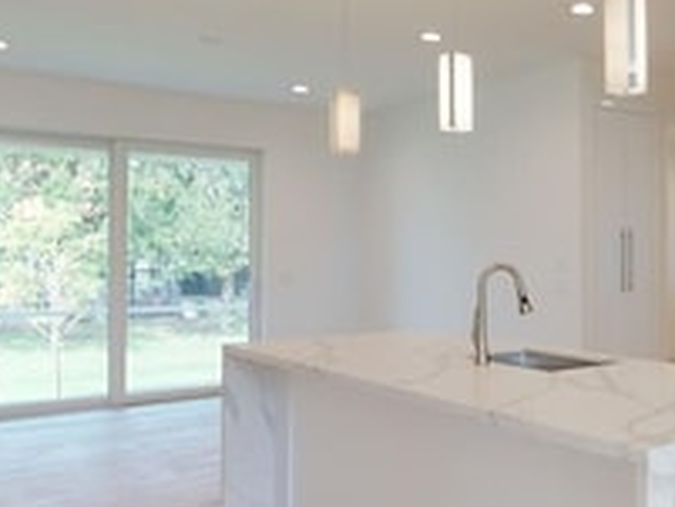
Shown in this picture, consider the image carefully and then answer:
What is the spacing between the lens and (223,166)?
8204 mm

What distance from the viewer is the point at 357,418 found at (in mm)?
3508

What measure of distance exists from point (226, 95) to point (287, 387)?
4.23 metres

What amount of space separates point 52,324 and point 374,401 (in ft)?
15.9

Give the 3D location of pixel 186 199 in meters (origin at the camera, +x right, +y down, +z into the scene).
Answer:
(-1.14, -0.47, 8.07)

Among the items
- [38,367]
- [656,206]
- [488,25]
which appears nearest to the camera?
[488,25]

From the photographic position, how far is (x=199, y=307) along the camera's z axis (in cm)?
814

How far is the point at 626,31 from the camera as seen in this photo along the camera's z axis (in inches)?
85.6

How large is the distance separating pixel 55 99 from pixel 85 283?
58.1 inches

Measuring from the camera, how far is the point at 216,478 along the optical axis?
17.2 ft

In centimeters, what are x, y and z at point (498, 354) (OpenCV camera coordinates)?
(65, 40, 325)

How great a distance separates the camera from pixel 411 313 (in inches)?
301

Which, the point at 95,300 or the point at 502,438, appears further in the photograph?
the point at 95,300

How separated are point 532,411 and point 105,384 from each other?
624 cm

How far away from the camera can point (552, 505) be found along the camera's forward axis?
2.34 m

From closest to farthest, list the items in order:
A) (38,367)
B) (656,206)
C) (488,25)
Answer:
(488,25), (656,206), (38,367)

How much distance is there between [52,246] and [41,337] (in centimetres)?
72

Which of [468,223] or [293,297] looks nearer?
[468,223]

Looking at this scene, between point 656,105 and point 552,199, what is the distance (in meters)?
1.19

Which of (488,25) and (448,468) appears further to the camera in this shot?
(488,25)

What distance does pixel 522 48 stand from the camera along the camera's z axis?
5374 millimetres

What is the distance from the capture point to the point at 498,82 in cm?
633

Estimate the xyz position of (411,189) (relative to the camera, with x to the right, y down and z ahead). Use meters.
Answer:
(0.74, -0.58, 7.63)
